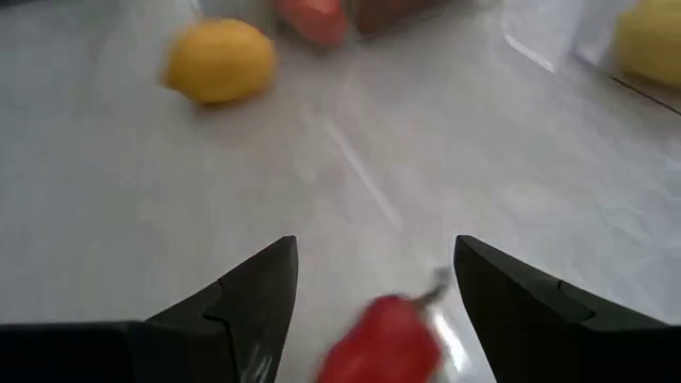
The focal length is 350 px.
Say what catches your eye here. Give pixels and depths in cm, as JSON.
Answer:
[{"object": "pepper", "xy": [382, 343], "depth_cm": 14.5}]

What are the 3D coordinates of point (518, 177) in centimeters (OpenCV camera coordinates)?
(10.1, -1.0, 19.7)

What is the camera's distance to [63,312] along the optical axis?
19.2 centimetres

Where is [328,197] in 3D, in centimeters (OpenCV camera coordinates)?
(-0.8, 0.2, 21.0)

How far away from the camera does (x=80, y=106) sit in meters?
0.29

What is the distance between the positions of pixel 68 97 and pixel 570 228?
39.0 cm

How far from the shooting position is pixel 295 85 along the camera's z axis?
268 millimetres

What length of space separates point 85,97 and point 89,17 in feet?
0.48

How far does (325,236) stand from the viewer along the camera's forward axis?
0.20 meters

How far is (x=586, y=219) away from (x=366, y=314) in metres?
0.12

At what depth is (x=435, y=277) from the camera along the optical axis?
174mm

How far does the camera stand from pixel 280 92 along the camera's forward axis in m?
0.27

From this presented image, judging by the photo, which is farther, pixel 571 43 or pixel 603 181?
pixel 571 43

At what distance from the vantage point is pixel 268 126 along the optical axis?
248mm

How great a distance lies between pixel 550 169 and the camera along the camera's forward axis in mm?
197

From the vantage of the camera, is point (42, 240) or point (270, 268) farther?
point (42, 240)

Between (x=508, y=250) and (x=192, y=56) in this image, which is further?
(x=192, y=56)

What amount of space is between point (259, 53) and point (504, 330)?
0.756 feet
